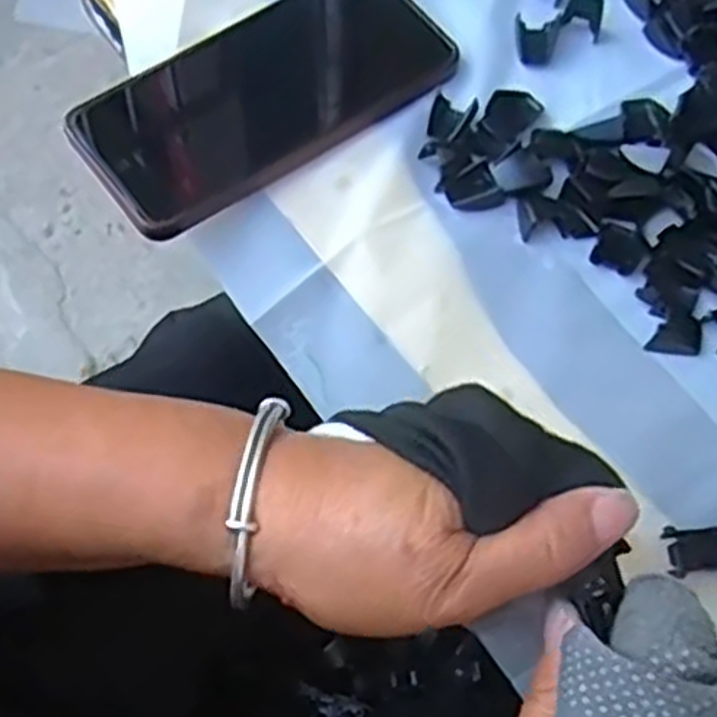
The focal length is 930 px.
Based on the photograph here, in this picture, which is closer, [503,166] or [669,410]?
[669,410]

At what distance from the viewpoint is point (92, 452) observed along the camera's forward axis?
0.267 metres

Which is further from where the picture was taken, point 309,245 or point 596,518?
point 309,245

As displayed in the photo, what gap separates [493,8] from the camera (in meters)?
0.463

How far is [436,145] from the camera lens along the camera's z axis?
0.421 meters

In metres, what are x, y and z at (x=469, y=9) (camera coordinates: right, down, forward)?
(0.050, -0.160, 0.462)

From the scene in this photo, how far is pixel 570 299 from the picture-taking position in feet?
1.282

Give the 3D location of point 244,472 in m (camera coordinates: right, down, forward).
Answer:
(-0.033, 0.033, 0.262)

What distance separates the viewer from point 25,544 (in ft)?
0.879

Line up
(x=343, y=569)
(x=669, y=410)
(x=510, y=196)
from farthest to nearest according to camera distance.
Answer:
(x=510, y=196) > (x=669, y=410) > (x=343, y=569)

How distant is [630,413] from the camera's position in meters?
0.370

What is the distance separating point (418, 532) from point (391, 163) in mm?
214

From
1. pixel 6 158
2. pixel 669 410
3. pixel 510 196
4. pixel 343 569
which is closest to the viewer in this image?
pixel 343 569

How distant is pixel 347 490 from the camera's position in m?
0.256

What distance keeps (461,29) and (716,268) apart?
16.3 cm

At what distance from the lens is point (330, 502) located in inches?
10.03

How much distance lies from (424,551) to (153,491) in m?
0.078

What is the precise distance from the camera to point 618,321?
1.267 ft

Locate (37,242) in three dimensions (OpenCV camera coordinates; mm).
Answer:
(-327, -116, 942)

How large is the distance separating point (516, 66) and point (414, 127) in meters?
0.061

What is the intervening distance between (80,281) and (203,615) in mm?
564

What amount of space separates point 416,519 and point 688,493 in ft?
0.498

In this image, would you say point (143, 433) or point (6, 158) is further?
point (6, 158)
